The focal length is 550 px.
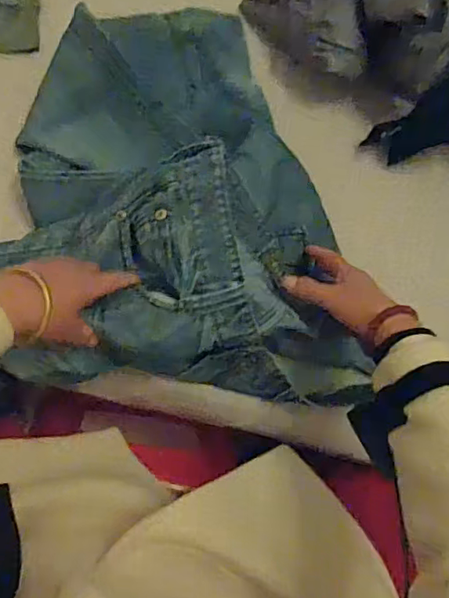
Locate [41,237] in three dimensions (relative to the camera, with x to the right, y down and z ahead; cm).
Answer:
(-19.1, -6.3, 55.3)

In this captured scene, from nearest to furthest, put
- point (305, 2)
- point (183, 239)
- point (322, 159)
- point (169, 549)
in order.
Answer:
point (169, 549), point (183, 239), point (305, 2), point (322, 159)

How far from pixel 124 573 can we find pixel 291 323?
10.86 inches

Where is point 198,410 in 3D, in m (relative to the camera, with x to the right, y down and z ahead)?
(-0.031, 0.130, 0.634)

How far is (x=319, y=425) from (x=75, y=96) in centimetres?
45.7

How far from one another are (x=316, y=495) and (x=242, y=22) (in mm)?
556

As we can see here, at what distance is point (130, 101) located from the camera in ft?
1.951

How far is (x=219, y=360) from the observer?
586 mm

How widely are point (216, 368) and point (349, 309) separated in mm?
157

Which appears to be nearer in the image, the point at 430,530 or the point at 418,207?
the point at 430,530

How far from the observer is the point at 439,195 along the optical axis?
67.6 cm

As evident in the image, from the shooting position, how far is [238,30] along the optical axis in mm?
669

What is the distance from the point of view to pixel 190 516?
0.475m

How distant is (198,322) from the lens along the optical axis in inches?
20.74

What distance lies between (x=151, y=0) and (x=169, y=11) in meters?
0.031

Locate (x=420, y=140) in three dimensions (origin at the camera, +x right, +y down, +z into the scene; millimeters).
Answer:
(229, -187, 657)

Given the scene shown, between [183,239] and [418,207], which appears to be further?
[418,207]

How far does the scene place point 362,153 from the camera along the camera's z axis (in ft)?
2.212

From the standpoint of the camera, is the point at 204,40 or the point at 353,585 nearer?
the point at 353,585

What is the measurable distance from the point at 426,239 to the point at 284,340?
0.243 m

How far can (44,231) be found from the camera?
1.826ft

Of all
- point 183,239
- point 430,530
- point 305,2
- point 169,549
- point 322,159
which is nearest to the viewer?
point 430,530

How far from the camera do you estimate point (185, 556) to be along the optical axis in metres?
0.456
